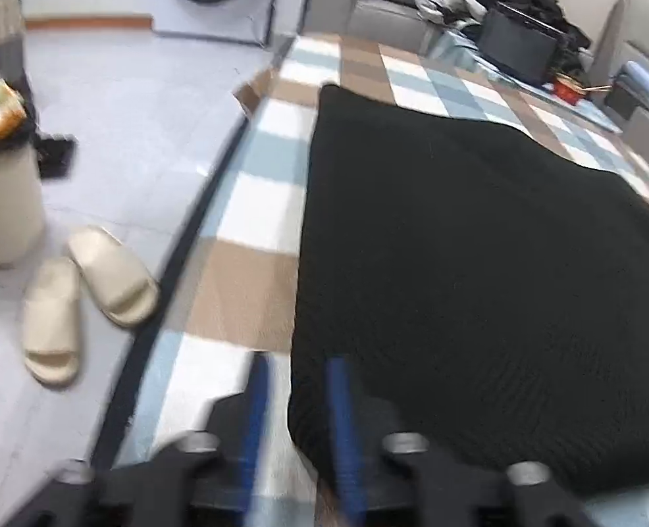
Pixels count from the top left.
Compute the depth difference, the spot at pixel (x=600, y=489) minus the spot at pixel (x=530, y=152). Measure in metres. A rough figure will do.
-0.23
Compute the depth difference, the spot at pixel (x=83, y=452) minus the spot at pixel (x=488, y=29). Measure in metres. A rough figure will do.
-0.70
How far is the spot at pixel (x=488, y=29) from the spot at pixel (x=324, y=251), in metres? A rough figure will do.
1.48
